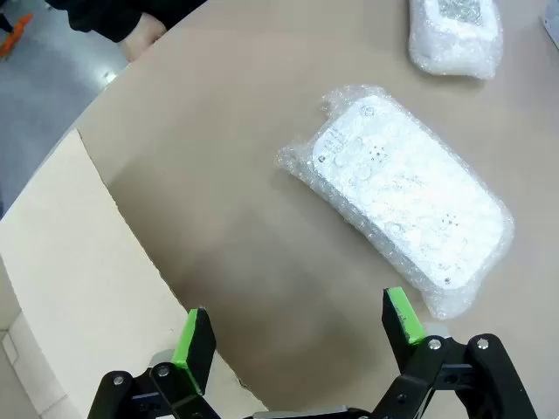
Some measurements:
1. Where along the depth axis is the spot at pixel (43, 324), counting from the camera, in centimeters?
It's roughly 16.1cm from the lens.
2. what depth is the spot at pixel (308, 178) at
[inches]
That's 8.4in.
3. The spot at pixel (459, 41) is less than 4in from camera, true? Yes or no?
no
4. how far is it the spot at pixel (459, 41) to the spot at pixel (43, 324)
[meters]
About 0.369m apart.
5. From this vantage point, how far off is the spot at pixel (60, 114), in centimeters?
Looks like 146.2cm.
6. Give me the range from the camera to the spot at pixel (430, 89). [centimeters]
Roughly 24.1cm from the viewpoint.
